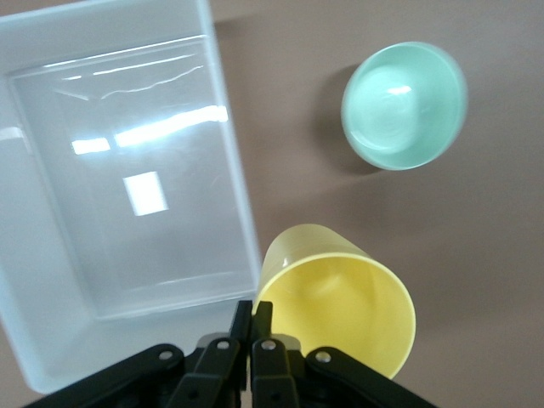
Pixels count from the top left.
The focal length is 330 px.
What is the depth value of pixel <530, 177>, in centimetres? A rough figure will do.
39 centimetres.

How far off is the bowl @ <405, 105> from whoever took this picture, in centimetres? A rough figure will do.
36 centimetres.

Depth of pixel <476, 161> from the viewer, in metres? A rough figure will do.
0.38 metres.

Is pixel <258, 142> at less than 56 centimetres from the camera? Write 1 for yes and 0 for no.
1

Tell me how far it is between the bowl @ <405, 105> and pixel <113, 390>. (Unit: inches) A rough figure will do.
15 inches.

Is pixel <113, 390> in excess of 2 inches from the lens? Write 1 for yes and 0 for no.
1

